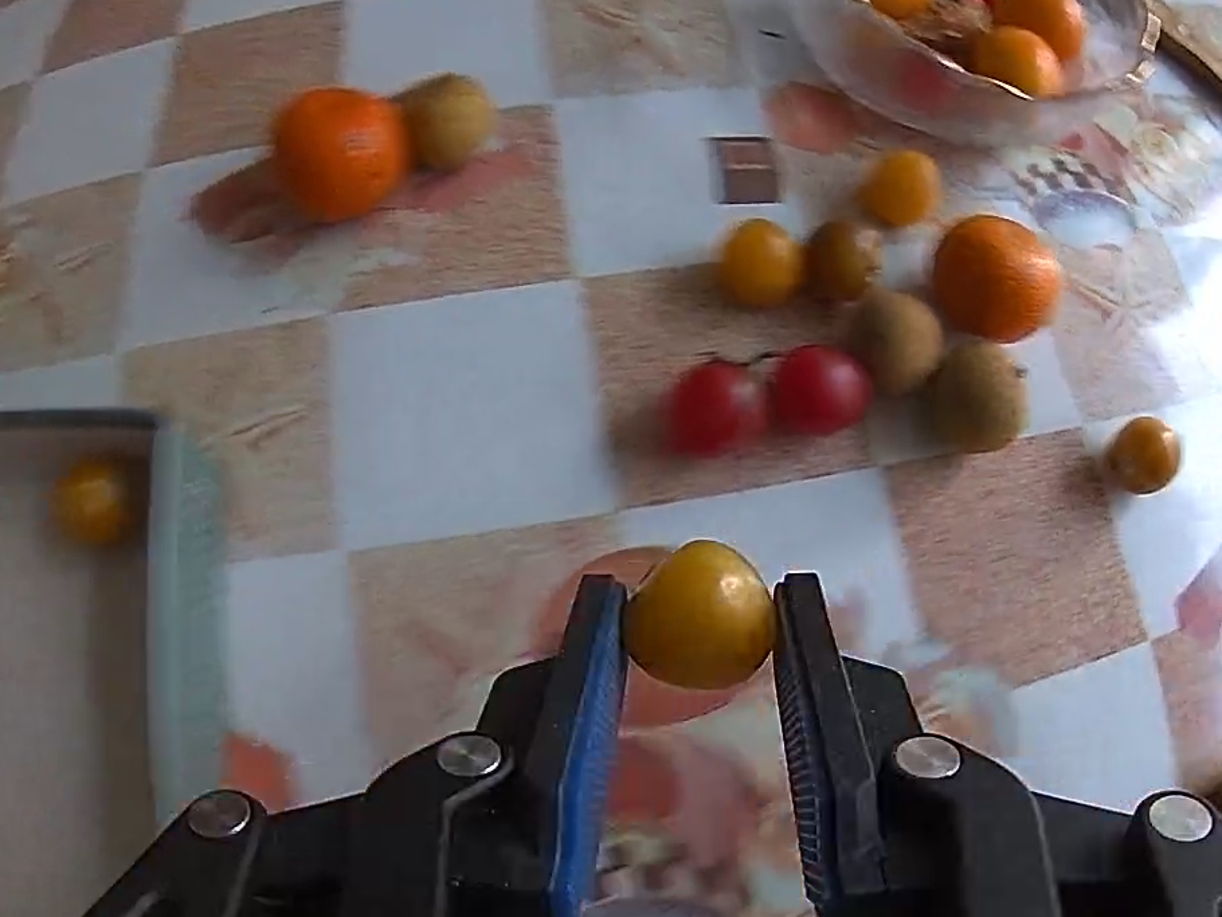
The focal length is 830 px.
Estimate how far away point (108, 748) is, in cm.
14.6
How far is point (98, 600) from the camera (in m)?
0.160
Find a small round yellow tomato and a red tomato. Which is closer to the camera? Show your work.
Small round yellow tomato: pixel (704, 610), depth: about 11.0 cm
Red tomato: pixel (815, 392), depth: about 19.3 cm
Depths: 11.0 < 19.3
Closer to the camera: small round yellow tomato
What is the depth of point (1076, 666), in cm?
19.0
